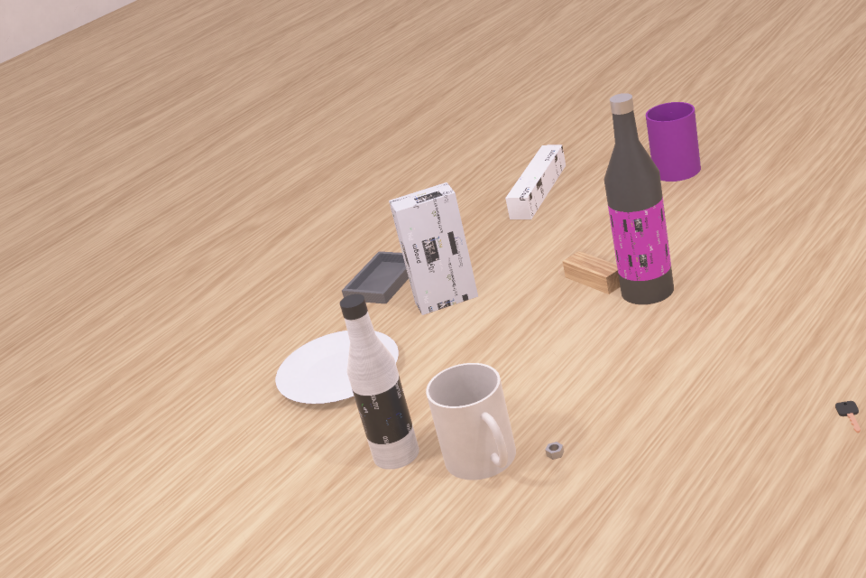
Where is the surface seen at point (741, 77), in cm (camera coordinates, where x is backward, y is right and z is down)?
(-226.0, 61.0, -41.9)

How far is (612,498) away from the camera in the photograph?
4.253ft

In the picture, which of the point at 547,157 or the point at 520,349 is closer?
the point at 520,349

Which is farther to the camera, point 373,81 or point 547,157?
point 373,81

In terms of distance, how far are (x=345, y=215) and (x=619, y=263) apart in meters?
0.649

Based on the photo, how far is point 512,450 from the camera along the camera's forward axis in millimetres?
1388

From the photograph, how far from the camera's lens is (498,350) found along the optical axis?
1605mm

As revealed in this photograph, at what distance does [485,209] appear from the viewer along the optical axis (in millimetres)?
1994

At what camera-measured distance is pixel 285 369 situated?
5.427 feet

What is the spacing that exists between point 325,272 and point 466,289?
301 millimetres

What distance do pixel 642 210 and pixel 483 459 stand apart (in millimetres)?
428

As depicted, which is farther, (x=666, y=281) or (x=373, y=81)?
(x=373, y=81)

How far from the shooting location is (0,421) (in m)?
1.728

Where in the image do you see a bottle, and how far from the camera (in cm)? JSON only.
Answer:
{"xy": [377, 390], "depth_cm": 136.7}

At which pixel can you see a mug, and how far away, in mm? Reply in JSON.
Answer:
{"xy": [472, 426], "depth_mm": 1334}

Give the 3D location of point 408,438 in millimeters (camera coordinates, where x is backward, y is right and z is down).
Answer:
(-1416, -31, 185)

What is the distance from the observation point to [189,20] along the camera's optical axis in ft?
11.742

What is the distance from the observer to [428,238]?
5.503 ft

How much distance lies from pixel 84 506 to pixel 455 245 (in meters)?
0.633
